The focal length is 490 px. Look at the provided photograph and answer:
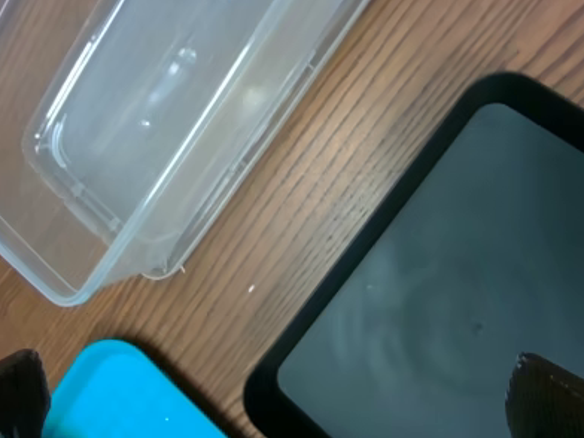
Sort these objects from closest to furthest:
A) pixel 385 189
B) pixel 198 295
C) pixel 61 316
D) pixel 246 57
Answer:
1. pixel 246 57
2. pixel 385 189
3. pixel 198 295
4. pixel 61 316

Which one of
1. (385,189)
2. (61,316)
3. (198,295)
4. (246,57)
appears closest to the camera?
(246,57)

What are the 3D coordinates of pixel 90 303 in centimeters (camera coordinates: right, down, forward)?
(-17.1, 7.1, 40.4)

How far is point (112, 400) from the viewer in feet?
1.304

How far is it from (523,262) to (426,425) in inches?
4.79

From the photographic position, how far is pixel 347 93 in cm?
33.3

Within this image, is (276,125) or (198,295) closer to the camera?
(276,125)

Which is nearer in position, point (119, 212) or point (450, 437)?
point (450, 437)

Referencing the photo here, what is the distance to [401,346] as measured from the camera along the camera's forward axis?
1.062ft

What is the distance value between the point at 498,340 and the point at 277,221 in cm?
16.3

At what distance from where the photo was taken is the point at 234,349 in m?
0.365

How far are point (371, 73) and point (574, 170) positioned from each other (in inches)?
5.44

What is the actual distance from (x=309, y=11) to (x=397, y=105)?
0.084 metres

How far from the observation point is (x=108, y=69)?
389 millimetres

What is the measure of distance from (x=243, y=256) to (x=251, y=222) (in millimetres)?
26

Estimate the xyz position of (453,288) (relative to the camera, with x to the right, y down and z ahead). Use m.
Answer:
(0.103, 0.044, 0.313)

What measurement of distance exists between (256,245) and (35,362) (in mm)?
266

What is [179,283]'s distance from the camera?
0.378 metres

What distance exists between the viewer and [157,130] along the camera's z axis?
1.234ft

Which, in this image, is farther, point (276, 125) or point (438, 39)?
point (276, 125)

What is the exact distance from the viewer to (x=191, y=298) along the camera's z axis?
0.375 m

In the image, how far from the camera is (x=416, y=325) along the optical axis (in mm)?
320

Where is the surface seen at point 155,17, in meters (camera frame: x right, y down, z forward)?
(-0.108, -0.160, 0.373)
